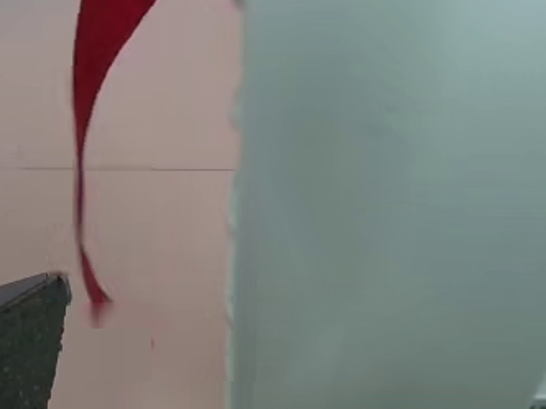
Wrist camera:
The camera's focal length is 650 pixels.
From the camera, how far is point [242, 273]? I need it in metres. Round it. 0.06 m
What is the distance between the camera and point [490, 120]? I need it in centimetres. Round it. 5 cm
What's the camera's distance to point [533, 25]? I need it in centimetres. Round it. 5 cm
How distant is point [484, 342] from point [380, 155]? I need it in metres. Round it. 0.02 m
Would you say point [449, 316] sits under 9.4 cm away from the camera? yes
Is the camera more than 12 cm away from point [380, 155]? no
